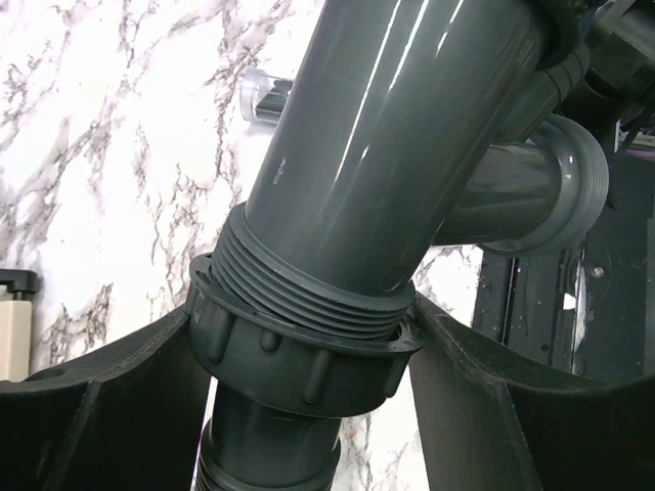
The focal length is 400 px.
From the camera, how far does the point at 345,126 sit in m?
0.08

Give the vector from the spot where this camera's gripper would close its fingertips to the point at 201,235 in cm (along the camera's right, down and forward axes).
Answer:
(-13.5, -3.5, 29.0)

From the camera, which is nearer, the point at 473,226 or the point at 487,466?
the point at 487,466

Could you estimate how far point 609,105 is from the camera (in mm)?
390

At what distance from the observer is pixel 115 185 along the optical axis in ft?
1.52

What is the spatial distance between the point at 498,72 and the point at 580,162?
0.08m

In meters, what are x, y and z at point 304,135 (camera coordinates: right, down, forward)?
(-0.006, -0.026, 0.089)

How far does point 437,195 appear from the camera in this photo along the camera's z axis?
9.0cm

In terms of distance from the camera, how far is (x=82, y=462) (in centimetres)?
6.5

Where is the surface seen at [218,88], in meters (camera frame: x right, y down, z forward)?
(-0.138, -0.200, 0.492)

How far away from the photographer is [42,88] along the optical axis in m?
0.51

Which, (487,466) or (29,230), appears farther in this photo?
(29,230)

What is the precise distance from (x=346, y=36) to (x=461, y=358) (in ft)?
0.23

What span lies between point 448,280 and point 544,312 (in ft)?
0.32

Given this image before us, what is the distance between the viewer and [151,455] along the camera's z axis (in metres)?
0.09

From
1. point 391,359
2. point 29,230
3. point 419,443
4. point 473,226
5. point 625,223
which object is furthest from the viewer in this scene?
point 29,230

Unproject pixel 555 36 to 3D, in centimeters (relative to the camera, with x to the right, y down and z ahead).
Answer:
(4.9, -4.7, 8.6)

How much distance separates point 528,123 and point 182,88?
46.9cm

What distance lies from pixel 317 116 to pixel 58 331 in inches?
17.78

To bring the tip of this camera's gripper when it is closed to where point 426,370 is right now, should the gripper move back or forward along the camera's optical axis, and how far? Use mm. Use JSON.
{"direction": "back", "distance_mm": 37}

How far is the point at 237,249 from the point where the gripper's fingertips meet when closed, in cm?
6.0

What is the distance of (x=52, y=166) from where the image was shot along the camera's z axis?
0.48 metres

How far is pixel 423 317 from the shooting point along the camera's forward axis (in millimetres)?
117

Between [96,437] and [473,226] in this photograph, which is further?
[473,226]

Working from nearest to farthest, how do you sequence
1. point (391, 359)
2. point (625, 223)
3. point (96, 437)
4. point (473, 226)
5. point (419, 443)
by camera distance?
point (96, 437)
point (391, 359)
point (473, 226)
point (419, 443)
point (625, 223)

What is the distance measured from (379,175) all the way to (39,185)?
0.53 metres

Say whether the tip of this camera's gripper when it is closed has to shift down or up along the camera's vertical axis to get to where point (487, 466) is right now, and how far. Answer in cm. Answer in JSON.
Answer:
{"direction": "down", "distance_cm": 2.0}
